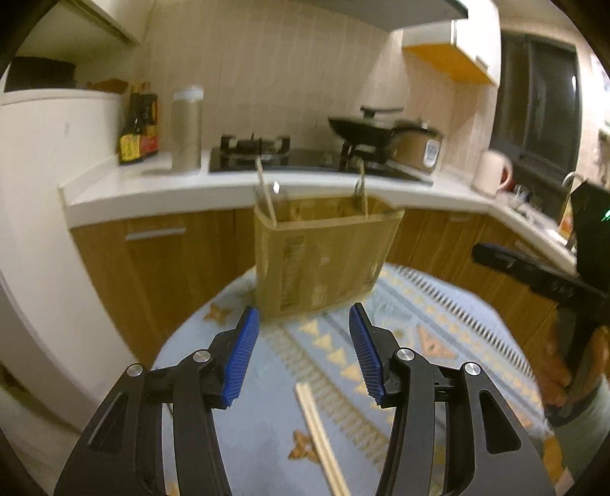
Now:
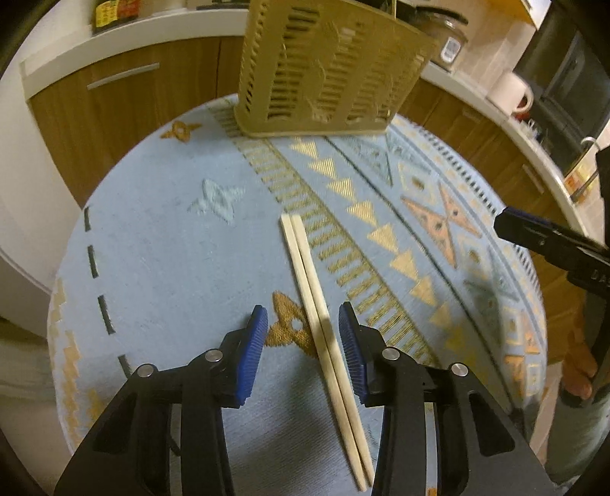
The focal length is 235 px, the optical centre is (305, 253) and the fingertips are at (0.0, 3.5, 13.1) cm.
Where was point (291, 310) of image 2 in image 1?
[304, 439]
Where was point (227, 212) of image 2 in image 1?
[260, 382]
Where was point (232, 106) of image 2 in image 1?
[253, 290]
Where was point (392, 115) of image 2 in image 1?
[378, 273]
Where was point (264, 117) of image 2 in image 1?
[277, 309]
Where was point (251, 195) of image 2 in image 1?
[274, 371]
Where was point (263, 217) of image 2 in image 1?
[283, 386]
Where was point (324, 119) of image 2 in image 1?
[321, 302]
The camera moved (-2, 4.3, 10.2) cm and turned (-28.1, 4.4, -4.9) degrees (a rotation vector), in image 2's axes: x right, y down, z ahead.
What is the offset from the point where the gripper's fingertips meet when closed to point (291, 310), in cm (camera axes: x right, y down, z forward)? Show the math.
Same point in image 1: (304, 439)
Lens distortion: too large to triangulate
Depth by eye ≈ 12.9 cm
Right of the camera = (x - centre x) · depth / focal length = (291 - 305) · 12.9 / 235 = -0.8 cm
Down from the camera = (y - centre y) · depth / focal length = (310 - 253) · 12.9 / 235 = 3.1 cm
Offset = (right, down, depth) - fingertips = (-0.8, 3.1, 12.9) - (0.0, 3.5, 13.1) = (-0.8, -0.4, -0.2) cm
Would the fingertips close on that exact spot? yes
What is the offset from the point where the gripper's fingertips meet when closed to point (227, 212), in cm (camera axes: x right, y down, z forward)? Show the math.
Same point in image 1: (260, 382)
Lens distortion: too large to triangulate
Depth by eye ≈ 14.8 cm
Right of the camera ≈ -5.2 cm
Down from the camera ≈ -2.7 cm
Offset = (right, down, depth) - fingertips = (-5.2, -2.7, 14.8) - (0.0, 3.5, 13.1) = (-5.2, -6.2, 1.7) cm
Would the fingertips close on that exact spot? no
